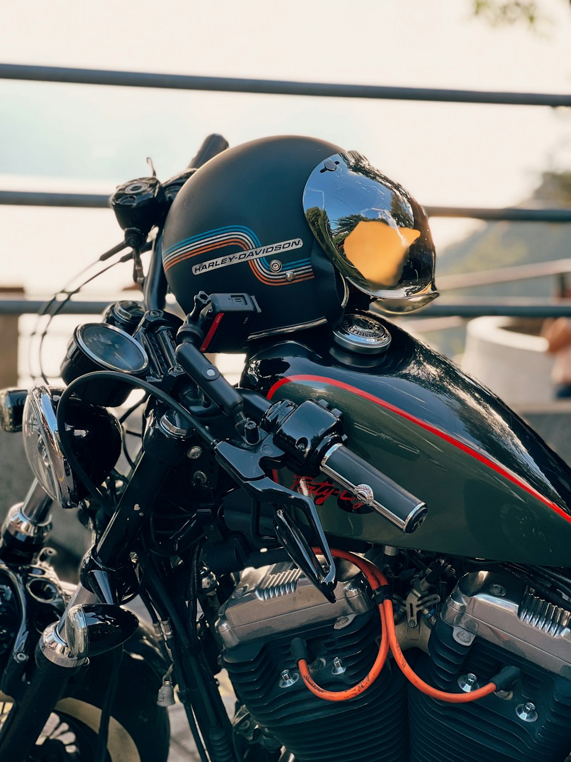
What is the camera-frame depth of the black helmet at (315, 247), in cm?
247.6
